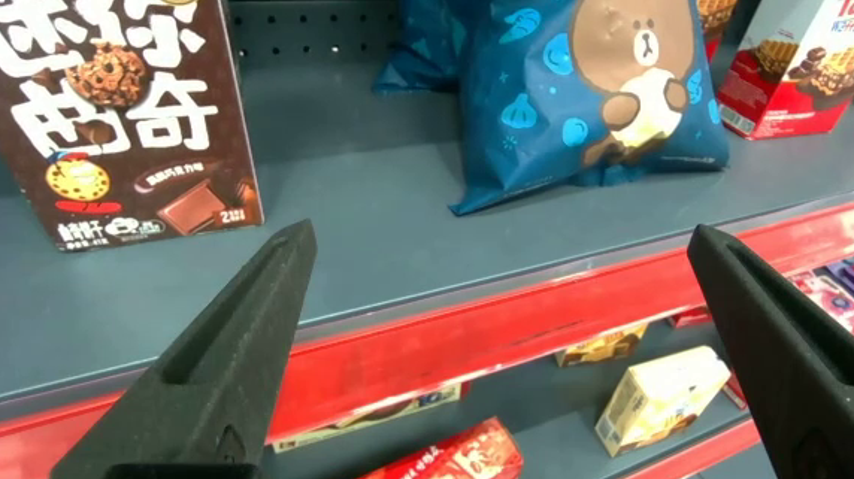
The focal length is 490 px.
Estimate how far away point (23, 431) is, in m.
0.17
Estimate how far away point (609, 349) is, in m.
0.75
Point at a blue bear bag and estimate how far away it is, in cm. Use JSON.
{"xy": [594, 88], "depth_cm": 26.0}
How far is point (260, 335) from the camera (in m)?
0.09
